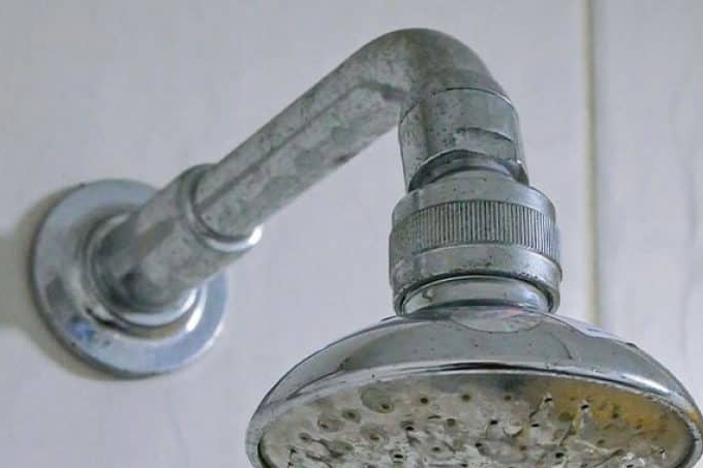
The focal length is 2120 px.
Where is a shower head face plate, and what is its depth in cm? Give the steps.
Position in the image: (475, 416)
Opposite edges: (251, 423), (698, 413)
Span in pixels = √((698 − 251)² + (423 − 413)²) = 447 px
True span ≈ 8.2 cm
Depth = focal length × true span ÷ span in pixels = 2120 × 8.2 ÷ 447 = 38.9 cm
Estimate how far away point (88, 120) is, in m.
0.56
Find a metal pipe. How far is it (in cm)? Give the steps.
Position in the image: (214, 212)
Opposite edges: (36, 290), (520, 146)
Span in pixels = √((520 − 36)² + (290 − 146)²) = 505 px
True span ≈ 10.7 cm
Depth = focal length × true span ÷ span in pixels = 2120 × 10.7 ÷ 505 = 44.9 cm
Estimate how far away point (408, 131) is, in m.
0.42
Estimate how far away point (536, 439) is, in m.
0.39
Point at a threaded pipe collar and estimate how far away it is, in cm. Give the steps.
Position in the image: (475, 236)
Opposite edges: (392, 236), (557, 236)
Span in pixels = 557 − 392 = 165 px
True span ≈ 3.1 cm
Depth = focal length × true span ÷ span in pixels = 2120 × 3.1 ÷ 165 = 39.8 cm
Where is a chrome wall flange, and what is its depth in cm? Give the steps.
Position in the image: (95, 310)
Opposite edges: (48, 213), (180, 366)
Span in pixels = √((180 − 48)² + (366 − 213)²) = 202 px
True span ≈ 5.1 cm
Depth = focal length × true span ÷ span in pixels = 2120 × 5.1 ÷ 202 = 53.5 cm
